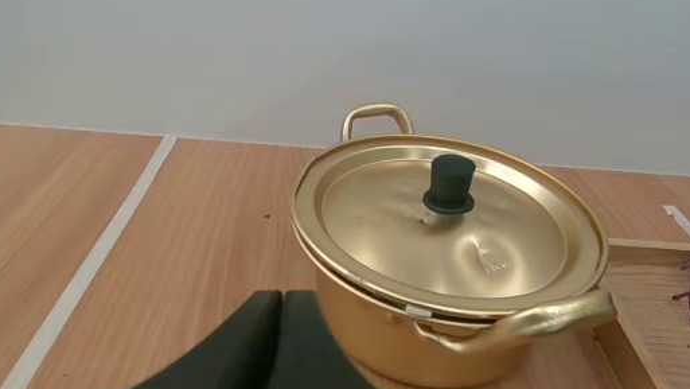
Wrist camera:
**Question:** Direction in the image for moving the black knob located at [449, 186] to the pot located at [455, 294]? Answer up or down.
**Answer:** down

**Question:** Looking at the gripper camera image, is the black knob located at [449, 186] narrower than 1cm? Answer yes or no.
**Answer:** no

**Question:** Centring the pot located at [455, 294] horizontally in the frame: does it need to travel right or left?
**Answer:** left

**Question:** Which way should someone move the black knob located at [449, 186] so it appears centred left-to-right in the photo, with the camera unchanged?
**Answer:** left

